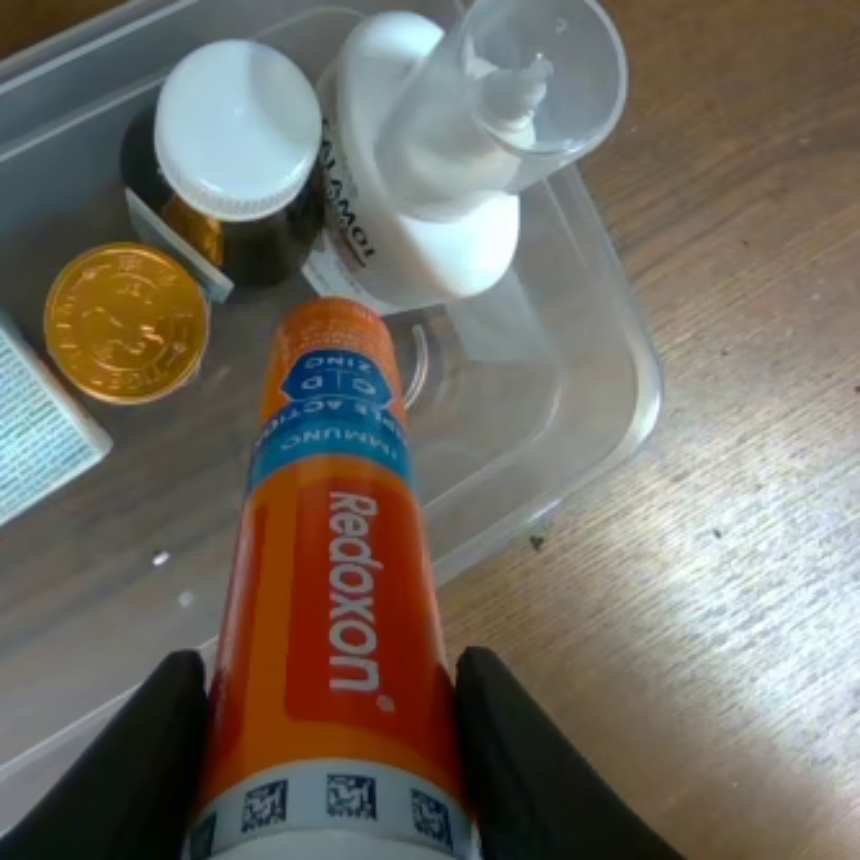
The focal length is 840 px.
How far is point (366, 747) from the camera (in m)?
0.077
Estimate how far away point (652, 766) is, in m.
0.305
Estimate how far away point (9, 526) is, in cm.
25.6
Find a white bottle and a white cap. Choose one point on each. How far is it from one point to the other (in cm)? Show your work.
White bottle: at (467, 109), depth ≈ 13.7 cm
White cap: at (238, 114), depth ≈ 14.8 cm
Difference in the image plane ≈ 3.9 cm
Depth difference = 14.8 - 13.7 = 1.1 cm
Distance = √(difference in the image plane² + depth difference²) = √(3.9² + 1.1²) = 4.1 cm
